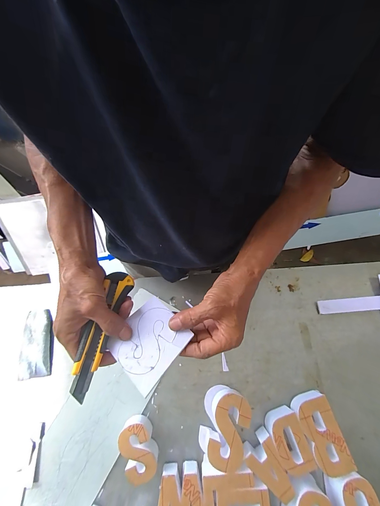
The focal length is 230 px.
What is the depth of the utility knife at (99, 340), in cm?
29.3
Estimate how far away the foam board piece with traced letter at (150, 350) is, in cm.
29.5
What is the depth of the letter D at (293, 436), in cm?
40.2
